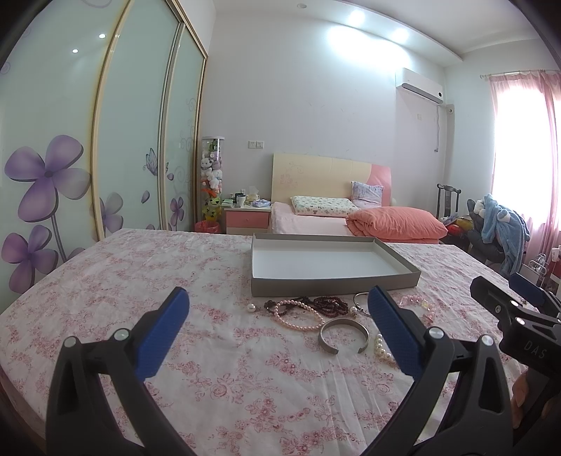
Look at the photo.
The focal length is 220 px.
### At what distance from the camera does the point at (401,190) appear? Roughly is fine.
Around 2.6 m

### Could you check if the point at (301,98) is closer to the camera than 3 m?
Yes

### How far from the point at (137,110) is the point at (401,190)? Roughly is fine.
Around 3.0 m

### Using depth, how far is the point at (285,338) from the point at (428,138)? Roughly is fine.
Around 3.4 m

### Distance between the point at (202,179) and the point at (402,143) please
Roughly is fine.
Around 2.5 m

